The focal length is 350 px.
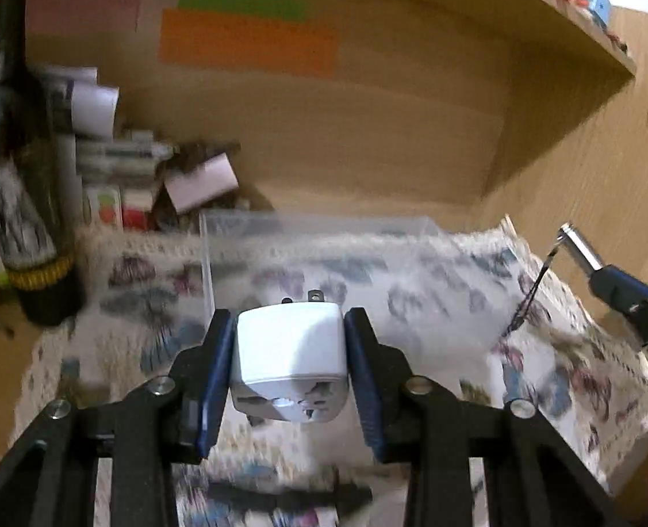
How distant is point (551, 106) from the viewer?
1.343 feet

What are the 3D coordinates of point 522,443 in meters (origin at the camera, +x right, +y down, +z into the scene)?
(0.045, 0.041, 0.062)

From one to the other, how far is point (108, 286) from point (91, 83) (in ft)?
0.615

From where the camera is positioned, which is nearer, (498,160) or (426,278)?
(426,278)

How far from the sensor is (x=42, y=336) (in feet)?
0.757

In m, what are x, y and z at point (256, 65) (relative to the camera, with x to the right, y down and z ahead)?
(-0.073, -0.224, 0.350)

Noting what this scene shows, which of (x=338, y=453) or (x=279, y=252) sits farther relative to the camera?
(x=279, y=252)

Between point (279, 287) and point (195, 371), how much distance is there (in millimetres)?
277

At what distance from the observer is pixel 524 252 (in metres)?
0.477

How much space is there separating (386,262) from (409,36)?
0.298m

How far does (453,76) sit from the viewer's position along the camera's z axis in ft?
1.414

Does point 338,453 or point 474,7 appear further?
point 474,7

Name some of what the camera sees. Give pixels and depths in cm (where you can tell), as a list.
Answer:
- white plug adapter (288, 365): 10.0 cm
- dark wine bottle (20, 162): 16.4 cm
- clear plastic box (320, 254)
- butterfly-print cloth (464, 317): 38.0 cm

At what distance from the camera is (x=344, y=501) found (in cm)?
19.3

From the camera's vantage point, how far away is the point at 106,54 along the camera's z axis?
0.920ft

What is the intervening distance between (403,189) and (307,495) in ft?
1.432

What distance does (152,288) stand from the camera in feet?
0.991

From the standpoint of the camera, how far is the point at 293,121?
0.407m
